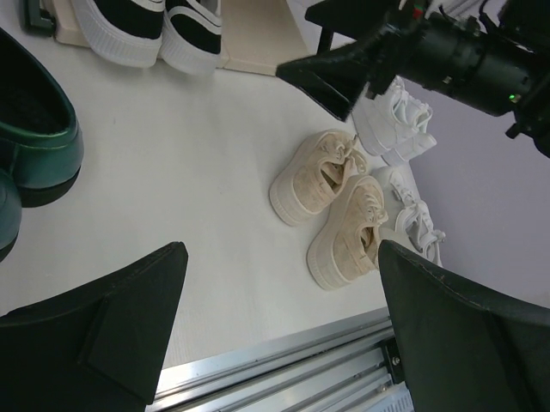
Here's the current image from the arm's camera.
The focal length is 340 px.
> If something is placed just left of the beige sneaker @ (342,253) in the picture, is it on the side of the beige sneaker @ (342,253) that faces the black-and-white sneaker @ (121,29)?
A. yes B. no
A
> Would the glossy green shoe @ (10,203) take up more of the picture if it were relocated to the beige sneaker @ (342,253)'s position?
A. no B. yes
A
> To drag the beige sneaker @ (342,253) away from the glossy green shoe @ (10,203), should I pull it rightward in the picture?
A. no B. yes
B
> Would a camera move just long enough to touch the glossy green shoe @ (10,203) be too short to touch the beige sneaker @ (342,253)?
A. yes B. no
A
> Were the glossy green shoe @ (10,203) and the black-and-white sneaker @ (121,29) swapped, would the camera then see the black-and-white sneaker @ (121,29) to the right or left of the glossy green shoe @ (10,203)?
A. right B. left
B
